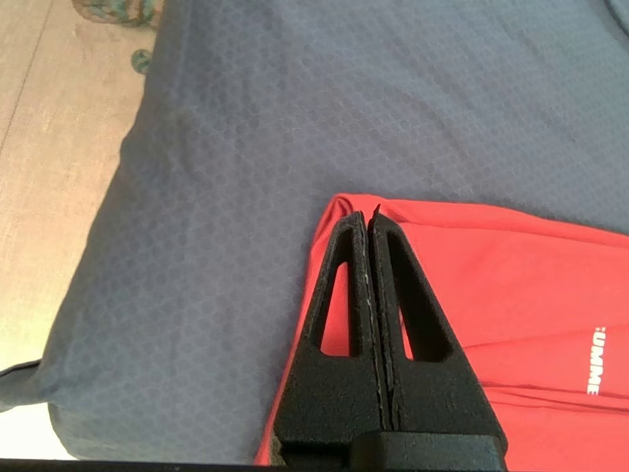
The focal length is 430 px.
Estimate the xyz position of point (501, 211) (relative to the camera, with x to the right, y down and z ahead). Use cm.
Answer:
(11.6, -1.5, 26.1)

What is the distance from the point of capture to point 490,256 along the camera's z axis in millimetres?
239

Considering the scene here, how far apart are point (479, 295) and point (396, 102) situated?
4.94 inches

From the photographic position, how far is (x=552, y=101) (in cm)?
30.4

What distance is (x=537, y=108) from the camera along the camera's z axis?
0.299 meters

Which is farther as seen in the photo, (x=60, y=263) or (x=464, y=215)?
(x=60, y=263)

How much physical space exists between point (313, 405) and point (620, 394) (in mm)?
307

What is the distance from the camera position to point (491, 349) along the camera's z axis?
252mm

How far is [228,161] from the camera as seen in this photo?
232mm

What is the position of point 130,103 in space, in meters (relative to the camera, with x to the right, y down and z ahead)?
(-0.338, -0.245, 0.797)

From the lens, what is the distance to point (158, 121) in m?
0.246

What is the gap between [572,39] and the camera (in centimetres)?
31.9

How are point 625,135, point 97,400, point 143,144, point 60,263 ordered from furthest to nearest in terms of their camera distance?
point 60,263 > point 625,135 > point 143,144 > point 97,400

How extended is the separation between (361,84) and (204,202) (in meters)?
0.115

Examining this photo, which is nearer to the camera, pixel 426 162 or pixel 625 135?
pixel 426 162

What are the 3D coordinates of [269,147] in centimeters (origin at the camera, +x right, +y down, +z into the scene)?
(-2.4, -4.9, 23.4)

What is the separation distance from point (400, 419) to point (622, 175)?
339 millimetres

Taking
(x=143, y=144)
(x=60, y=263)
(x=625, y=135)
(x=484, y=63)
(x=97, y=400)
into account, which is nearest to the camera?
(x=97, y=400)

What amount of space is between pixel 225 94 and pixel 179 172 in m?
0.051

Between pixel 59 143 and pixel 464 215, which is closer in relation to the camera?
pixel 464 215

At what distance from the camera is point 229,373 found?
0.733 feet

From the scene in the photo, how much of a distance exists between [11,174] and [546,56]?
79.0 centimetres

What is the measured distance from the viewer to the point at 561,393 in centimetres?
26.4
